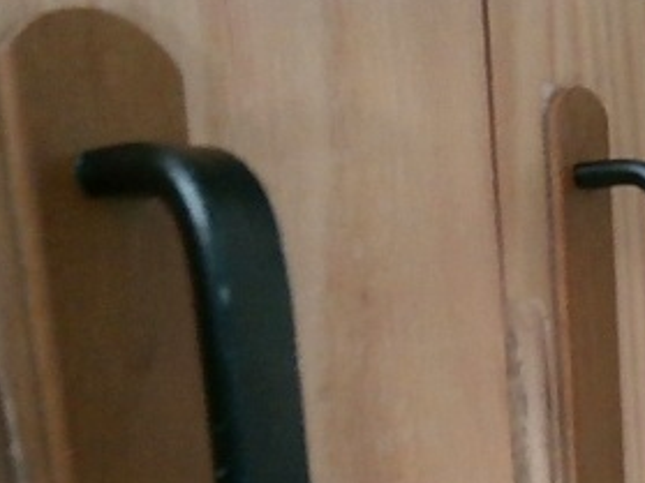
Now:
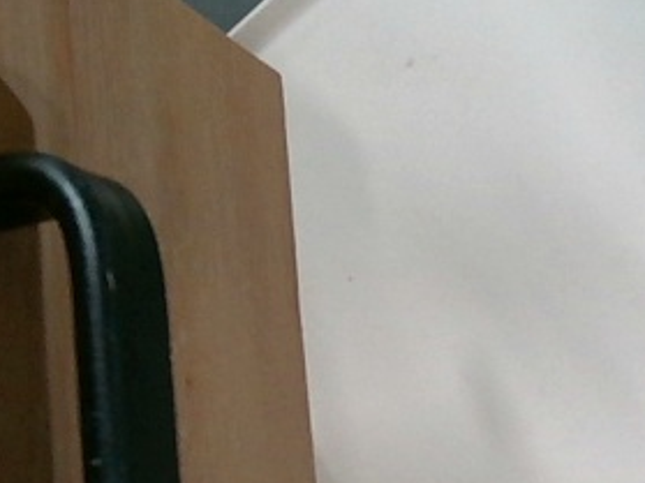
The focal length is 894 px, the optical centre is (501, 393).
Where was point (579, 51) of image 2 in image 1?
out of view
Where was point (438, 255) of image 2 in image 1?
out of view
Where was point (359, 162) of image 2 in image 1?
out of view
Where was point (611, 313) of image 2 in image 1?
out of view
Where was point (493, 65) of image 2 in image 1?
out of view
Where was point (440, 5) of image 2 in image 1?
out of view
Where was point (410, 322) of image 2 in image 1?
out of view
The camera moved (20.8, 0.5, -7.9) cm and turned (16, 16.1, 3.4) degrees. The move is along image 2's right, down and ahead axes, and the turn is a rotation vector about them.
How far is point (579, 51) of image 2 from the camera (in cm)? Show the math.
Match in image 1: out of view, so can't triangulate
Depth ≈ 37.3 cm
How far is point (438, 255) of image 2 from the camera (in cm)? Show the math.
Match in image 1: out of view, so can't triangulate
Depth ≈ 39.3 cm
